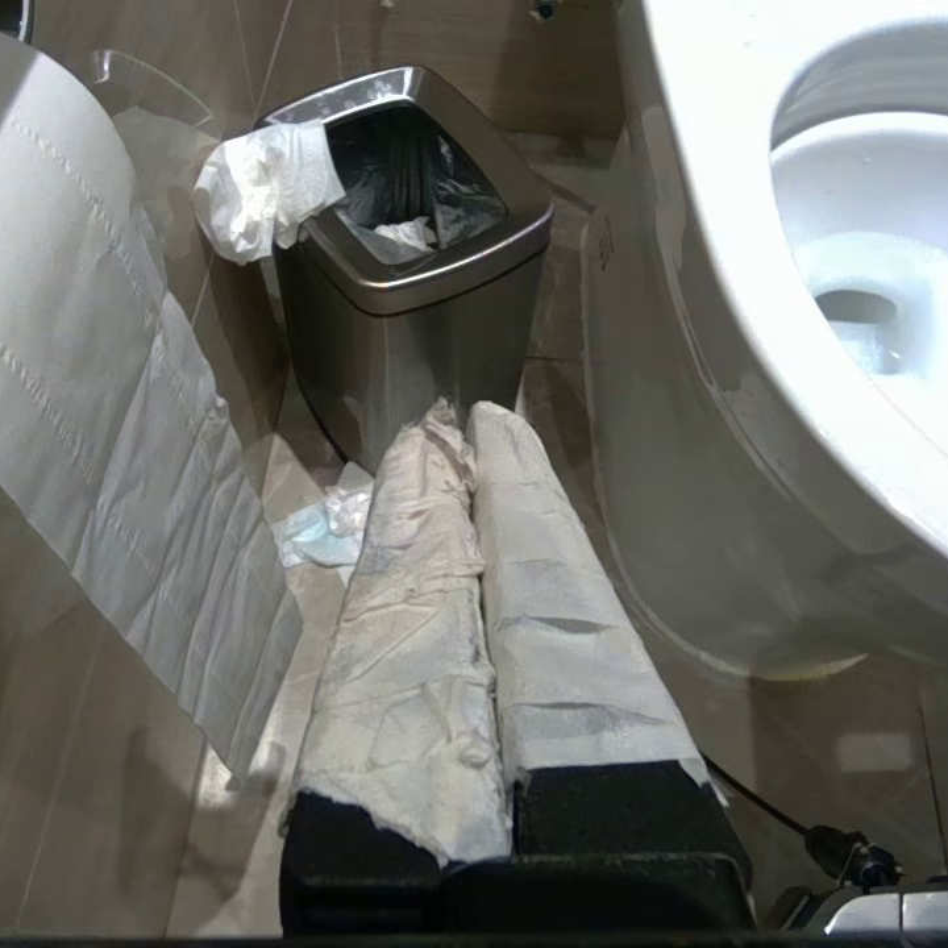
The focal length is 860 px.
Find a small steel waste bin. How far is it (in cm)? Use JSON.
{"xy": [410, 331], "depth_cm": 64.7}
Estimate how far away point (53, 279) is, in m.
0.206
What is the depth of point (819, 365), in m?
0.411
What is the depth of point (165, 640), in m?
0.307
